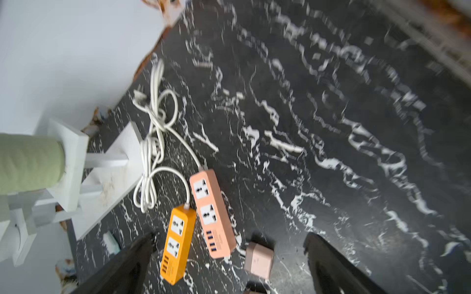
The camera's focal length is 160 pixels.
Measured at the fingertips, my distance to the socket at 218,232 is 25 centimetres.
